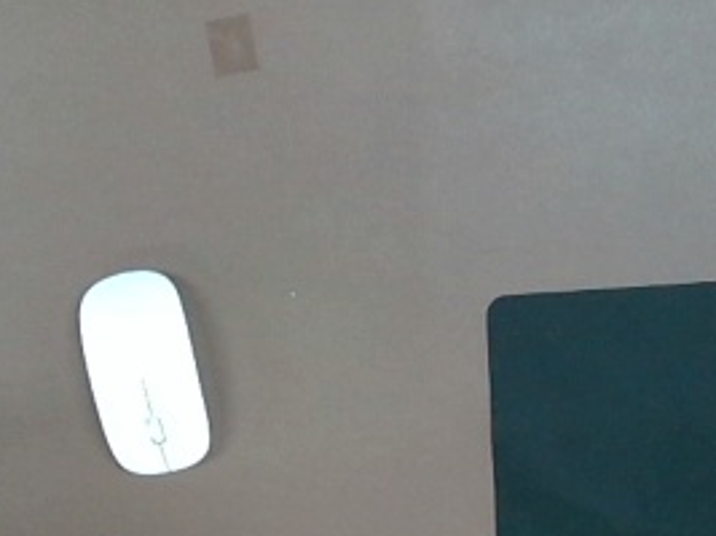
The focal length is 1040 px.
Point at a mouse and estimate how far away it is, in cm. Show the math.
Position in the image: (143, 376)
Endpoints: (121, 274), (165, 473)
Size in the image = √((165 − 121)² + (473 − 274)²) = 204 px
True size ≈ 11.2 cm
Depth = focal length × true size / size in the image = 1040 × 11.2 / 204 = 57.1 cm
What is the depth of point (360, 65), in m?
0.55
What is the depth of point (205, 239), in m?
0.57
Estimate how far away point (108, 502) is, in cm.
58.9
